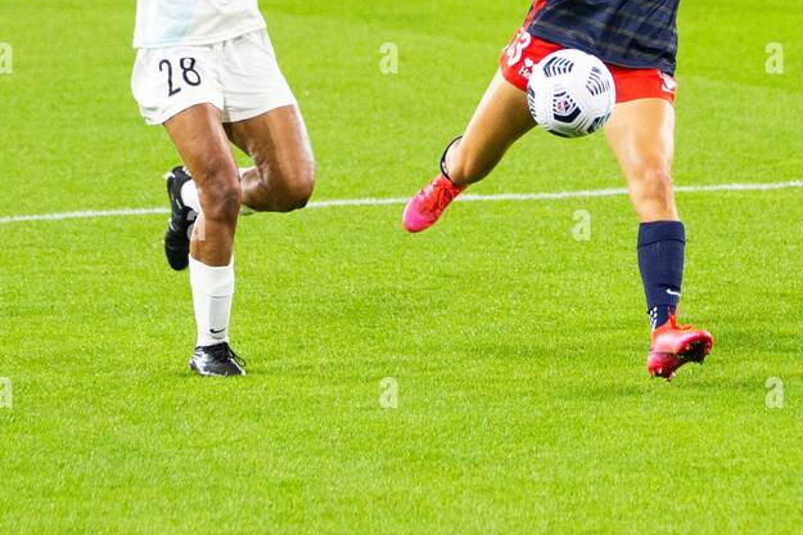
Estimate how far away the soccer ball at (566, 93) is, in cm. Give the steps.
Opposite edges: (526, 94), (616, 94)
Real span ≈ 28.6 cm
Span in the image = 616 - 526 = 90 px
Focal length ≈ 2530 px
Depth = focal length × real span / span in the image = 2530 × 28.6 / 90 = 804.0 cm
